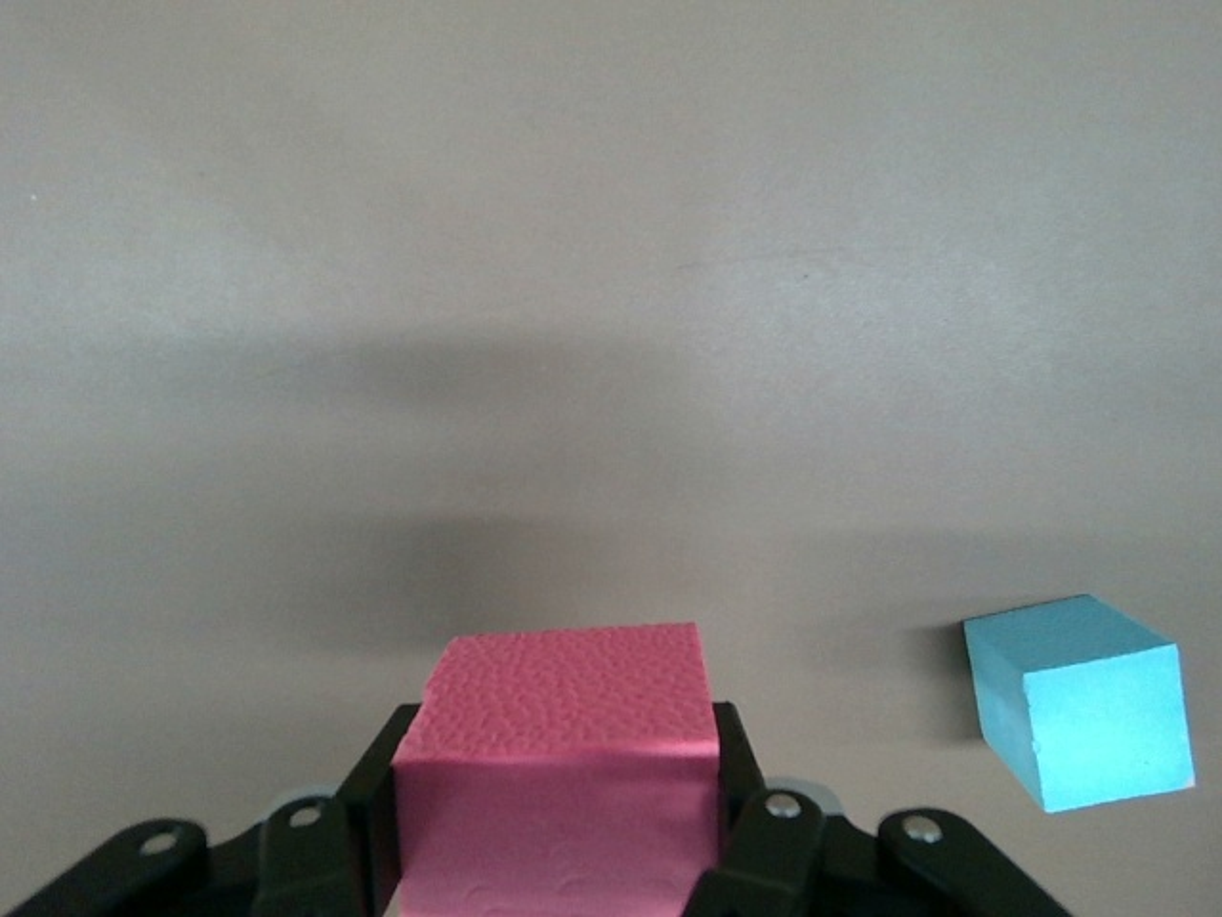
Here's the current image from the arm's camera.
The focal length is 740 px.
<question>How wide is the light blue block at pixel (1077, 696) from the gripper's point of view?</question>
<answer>8.0 cm</answer>
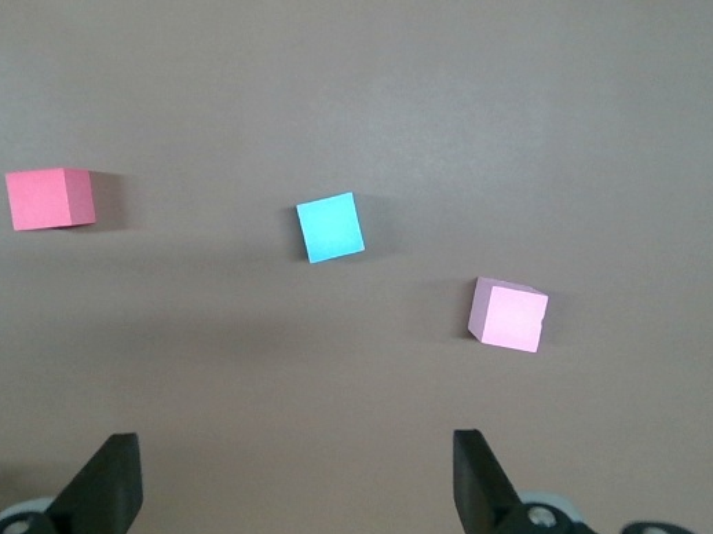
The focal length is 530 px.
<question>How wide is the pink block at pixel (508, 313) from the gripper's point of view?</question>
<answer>7.5 cm</answer>
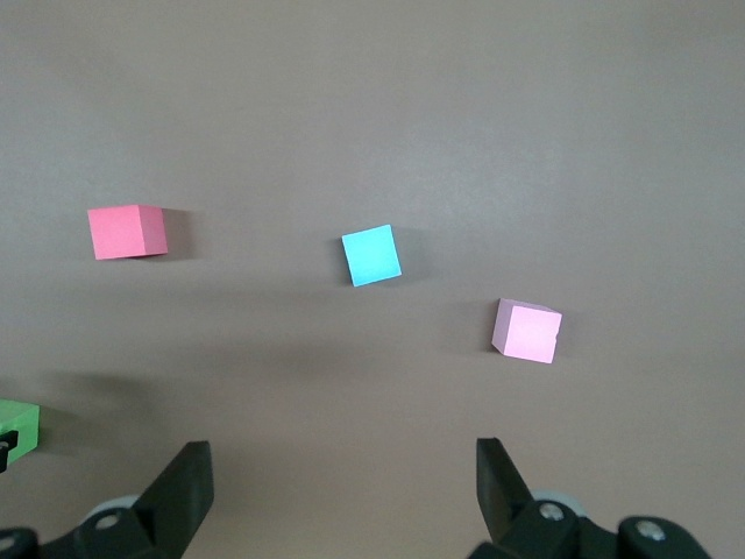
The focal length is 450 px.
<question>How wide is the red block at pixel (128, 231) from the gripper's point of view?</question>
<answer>6.0 cm</answer>
